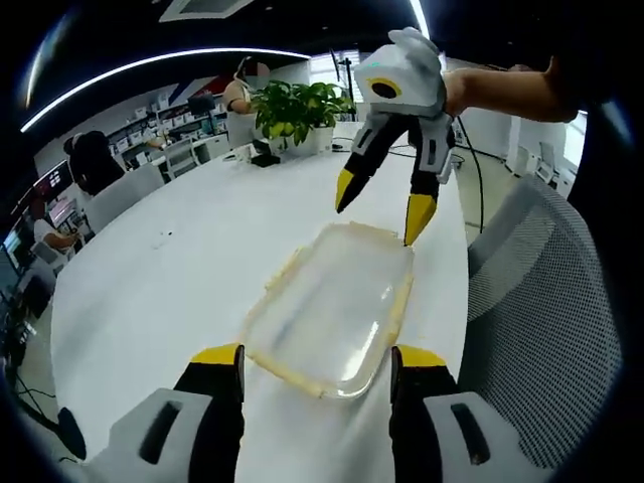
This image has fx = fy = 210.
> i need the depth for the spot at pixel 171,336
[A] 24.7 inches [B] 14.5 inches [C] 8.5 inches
C
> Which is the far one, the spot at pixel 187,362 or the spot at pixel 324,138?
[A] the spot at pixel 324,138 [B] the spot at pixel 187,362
A
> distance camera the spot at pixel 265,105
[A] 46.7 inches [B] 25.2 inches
B
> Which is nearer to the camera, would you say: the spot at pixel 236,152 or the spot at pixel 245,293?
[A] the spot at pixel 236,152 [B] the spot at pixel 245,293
B
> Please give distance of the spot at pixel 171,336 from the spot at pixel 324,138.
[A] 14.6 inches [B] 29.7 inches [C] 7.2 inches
B
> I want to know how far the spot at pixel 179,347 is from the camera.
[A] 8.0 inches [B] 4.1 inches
A
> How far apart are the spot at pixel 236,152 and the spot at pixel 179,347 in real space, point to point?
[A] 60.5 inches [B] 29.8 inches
B
